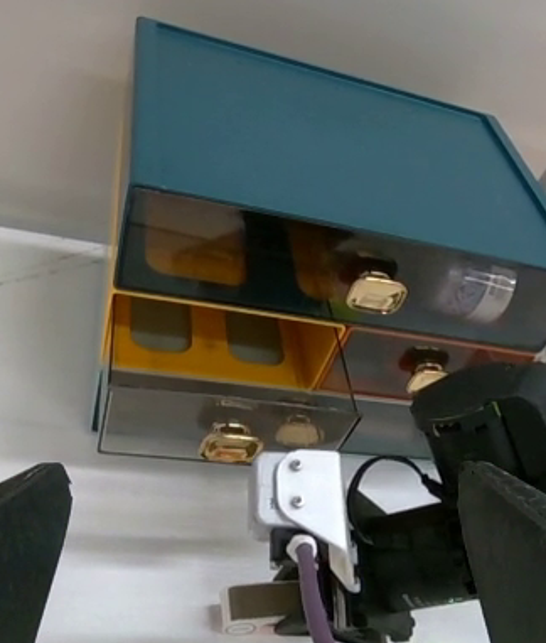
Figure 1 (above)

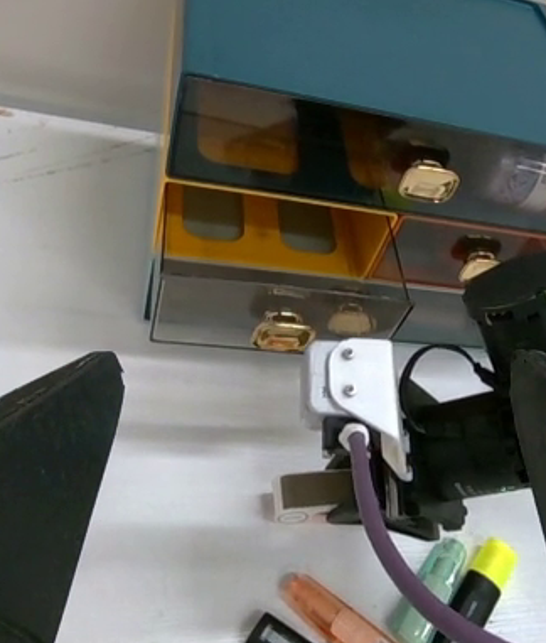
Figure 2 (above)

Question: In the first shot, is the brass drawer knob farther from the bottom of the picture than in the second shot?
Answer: No

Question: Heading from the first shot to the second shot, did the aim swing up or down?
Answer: Down

